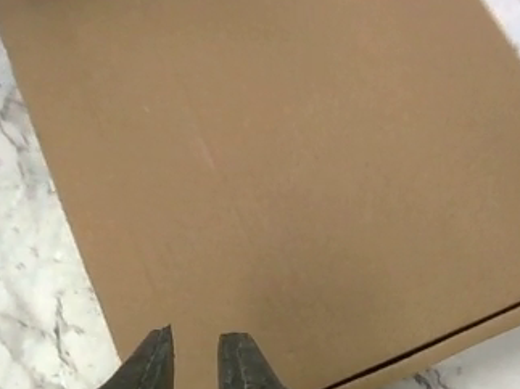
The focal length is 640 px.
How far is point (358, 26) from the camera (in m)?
0.22
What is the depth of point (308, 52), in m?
0.22
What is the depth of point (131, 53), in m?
0.23
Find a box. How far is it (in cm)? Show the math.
Pixel: (306, 150)
Opposite edges: (81, 251), (490, 17)
Span in pixels = √((490 - 81)² + (251 - 17)²) = 471 px
Actual span ≈ 15.9 cm
Depth = focal length × actual span / span in pixels = 640 × 15.9 / 471 = 21.6 cm
